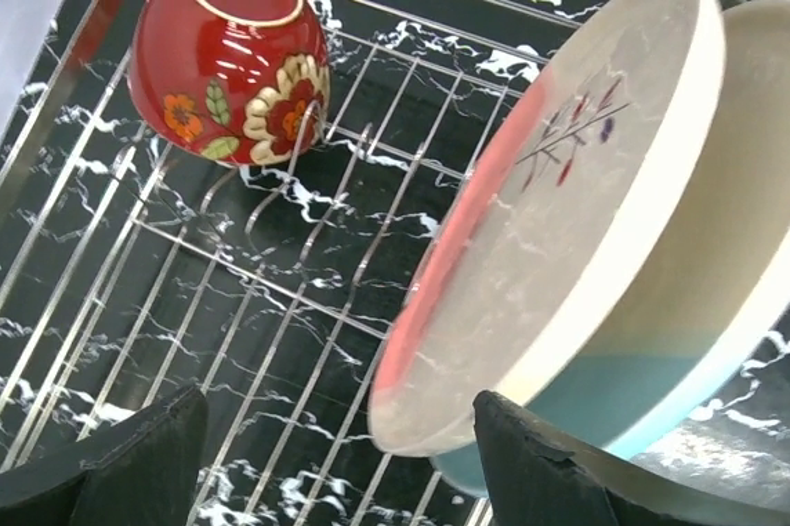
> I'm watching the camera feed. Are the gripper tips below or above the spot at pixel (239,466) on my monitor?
above
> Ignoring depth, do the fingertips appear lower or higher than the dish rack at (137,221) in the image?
lower
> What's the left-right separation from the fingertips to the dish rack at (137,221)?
6.0 inches left
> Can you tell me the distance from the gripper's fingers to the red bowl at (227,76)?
roughly 7.6 inches
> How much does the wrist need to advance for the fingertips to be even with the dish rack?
roughly 9.1 inches
